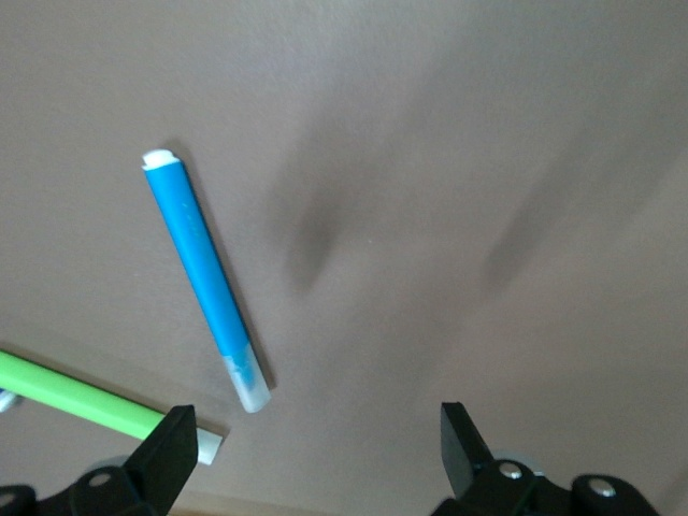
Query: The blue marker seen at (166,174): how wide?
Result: It measures about 0.014 metres.
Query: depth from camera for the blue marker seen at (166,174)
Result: Looks like 0.169 metres.
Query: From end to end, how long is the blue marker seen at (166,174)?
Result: Approximately 0.136 metres.
